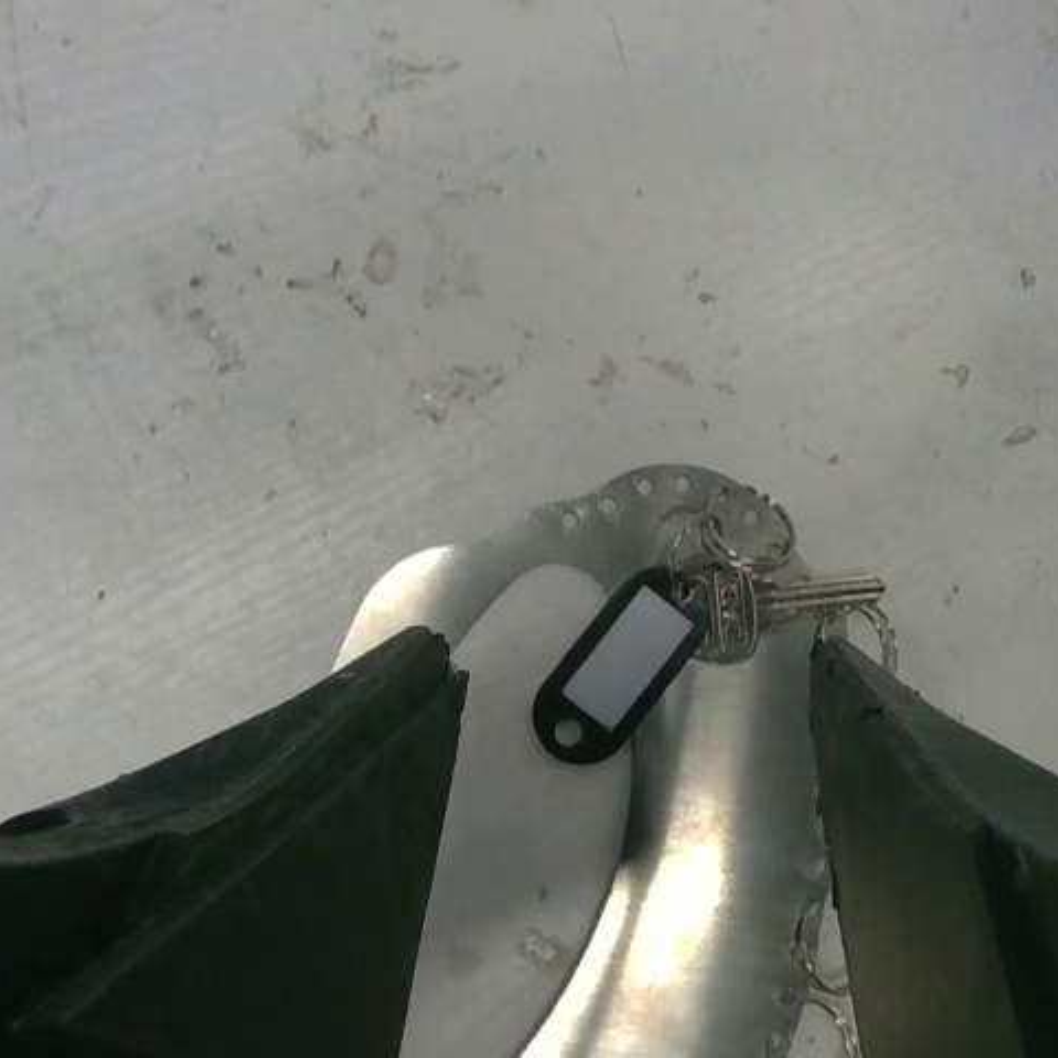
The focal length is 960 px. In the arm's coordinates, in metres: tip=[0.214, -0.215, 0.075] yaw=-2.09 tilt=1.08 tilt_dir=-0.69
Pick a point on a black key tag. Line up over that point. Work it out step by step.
Black key tag: pixel (642, 638)
Going straight down, the gripper lands at: (553, 665)
Offset right in the picture ≈ 0.019 m
Offset up in the picture ≈ 0.006 m
Picture right, in the arm's axes = (cos(yaw), sin(yaw)) = (cos(-2.09), sin(-2.09)) = (-0.496, -0.868)
Picture up, in the arm's axes = (-sin(yaw), cos(yaw)) = (0.868, -0.496)
Move = offset right · picture right + offset up · picture up = 0.019 · (-0.496, -0.868) + 0.006 · (0.868, -0.496) = (-0.004, -0.019) m
Target = tip + move = (0.214, -0.215) + (-0.004, -0.019) = (0.210, -0.234) m
Length of the move = √((-0.004)² + (-0.019)²) = 0.019 m
Lined up before moving (within 0.02 m)? 0.019 < 0.02, so yes
